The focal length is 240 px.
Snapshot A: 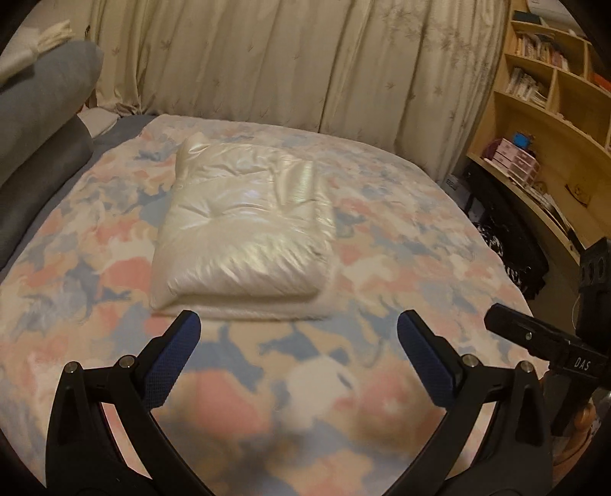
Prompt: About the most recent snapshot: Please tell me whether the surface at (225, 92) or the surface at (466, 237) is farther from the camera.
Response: the surface at (225, 92)

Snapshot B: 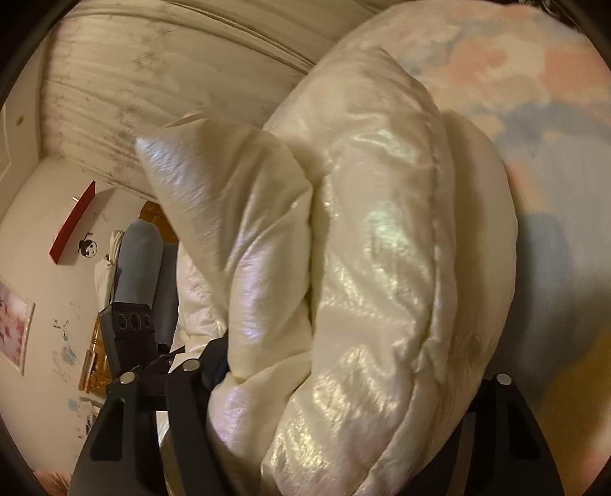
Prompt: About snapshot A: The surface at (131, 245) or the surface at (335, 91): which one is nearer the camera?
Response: the surface at (131, 245)

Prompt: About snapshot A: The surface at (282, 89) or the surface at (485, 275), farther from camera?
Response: the surface at (282, 89)

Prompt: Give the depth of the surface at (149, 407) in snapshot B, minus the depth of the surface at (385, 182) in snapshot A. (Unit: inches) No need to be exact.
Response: -36 inches

